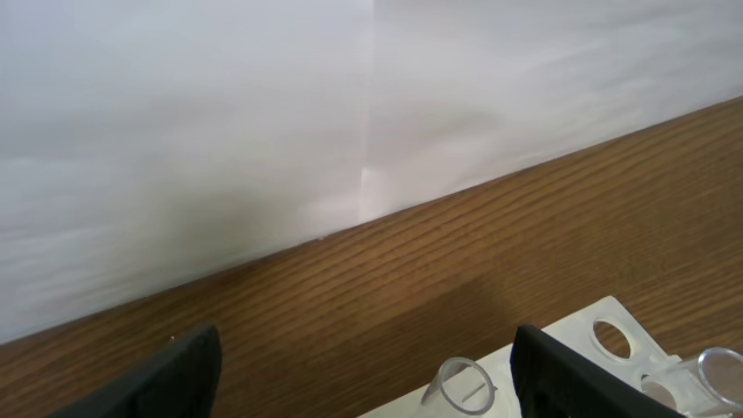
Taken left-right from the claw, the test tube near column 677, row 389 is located eleven centimetres right.
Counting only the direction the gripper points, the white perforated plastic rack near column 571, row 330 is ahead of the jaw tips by five centimetres.
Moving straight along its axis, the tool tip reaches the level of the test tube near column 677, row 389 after three centimetres.
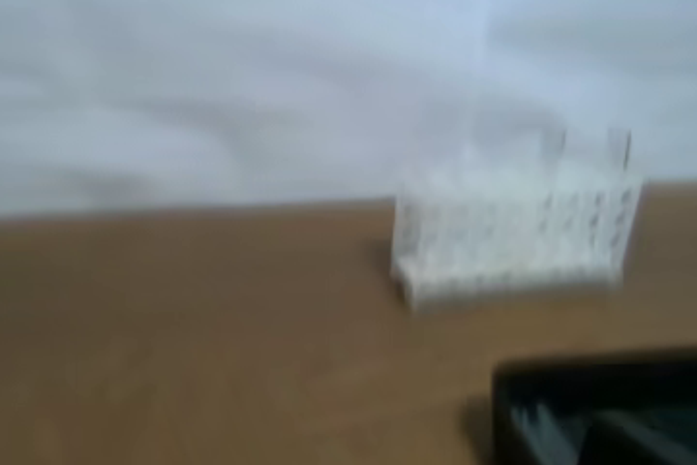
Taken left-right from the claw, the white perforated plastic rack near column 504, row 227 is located sixteen centimetres right.
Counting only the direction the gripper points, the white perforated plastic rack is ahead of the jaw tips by thirty-six centimetres.
